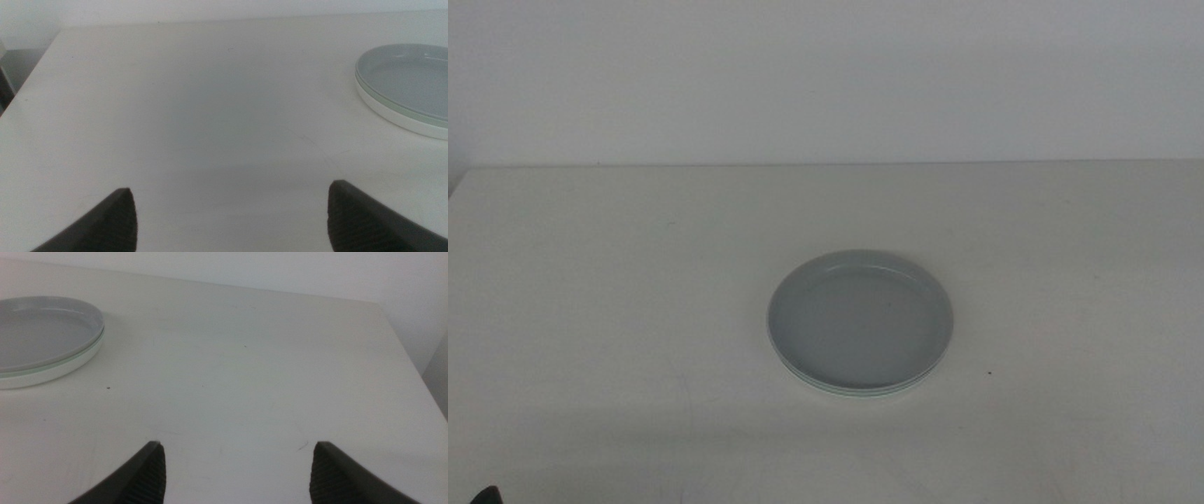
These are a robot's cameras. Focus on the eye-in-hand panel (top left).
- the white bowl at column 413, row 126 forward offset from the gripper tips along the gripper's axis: 222 millimeters.
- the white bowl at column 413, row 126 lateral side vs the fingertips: Right.
